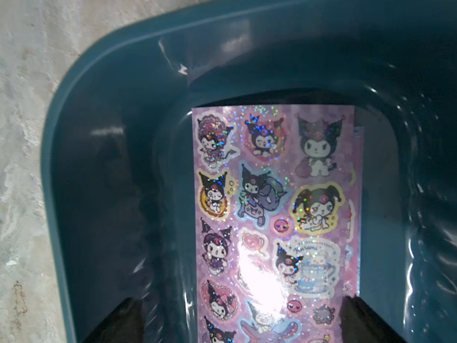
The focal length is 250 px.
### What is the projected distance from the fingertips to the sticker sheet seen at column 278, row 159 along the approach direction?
50 millimeters

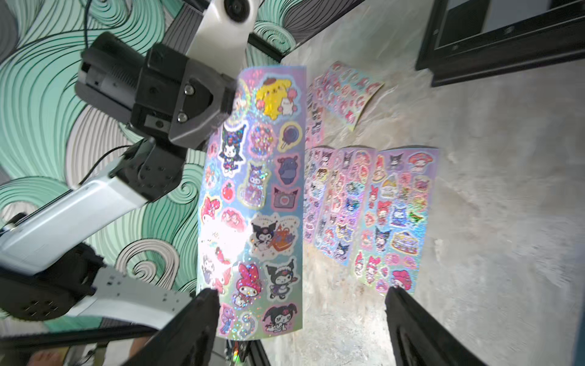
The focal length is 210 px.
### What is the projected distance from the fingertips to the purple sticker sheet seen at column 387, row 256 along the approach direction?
126 millimeters

